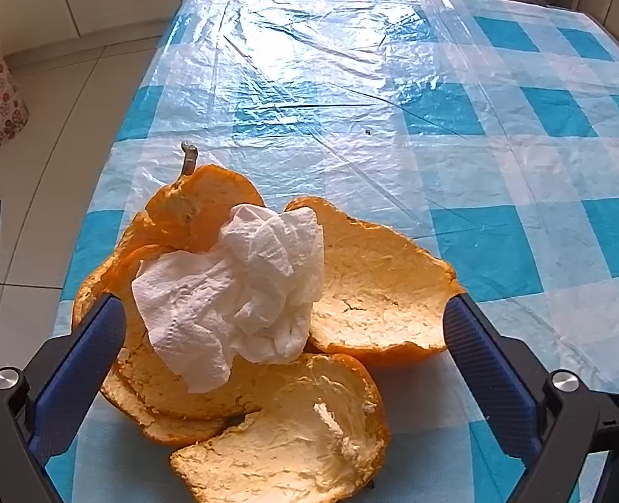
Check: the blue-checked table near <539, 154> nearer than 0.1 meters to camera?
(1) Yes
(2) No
(2)
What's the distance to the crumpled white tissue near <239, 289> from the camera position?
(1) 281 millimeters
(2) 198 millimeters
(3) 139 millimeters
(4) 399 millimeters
(3)
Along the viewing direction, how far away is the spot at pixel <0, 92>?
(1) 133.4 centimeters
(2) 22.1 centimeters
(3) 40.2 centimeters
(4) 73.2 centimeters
(4)
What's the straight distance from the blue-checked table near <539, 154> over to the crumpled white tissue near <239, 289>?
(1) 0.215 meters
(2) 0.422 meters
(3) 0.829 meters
(1)
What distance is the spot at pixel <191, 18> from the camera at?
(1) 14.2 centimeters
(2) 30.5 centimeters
(2)
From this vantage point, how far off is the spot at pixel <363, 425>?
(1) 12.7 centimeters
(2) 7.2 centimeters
(1)
